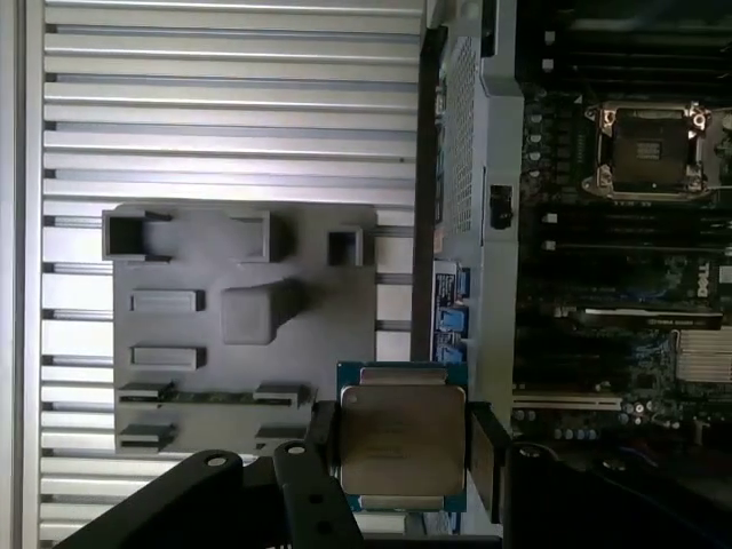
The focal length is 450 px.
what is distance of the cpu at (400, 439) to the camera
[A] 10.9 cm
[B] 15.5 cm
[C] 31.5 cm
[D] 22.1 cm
B
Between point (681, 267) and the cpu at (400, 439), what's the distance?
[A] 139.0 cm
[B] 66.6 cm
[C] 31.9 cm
C
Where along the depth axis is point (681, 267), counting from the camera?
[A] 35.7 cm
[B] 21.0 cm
A
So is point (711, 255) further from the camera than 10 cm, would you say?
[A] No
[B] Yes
B
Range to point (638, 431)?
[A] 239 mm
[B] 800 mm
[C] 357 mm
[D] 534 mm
C
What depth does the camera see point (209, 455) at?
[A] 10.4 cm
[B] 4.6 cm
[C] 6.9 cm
A
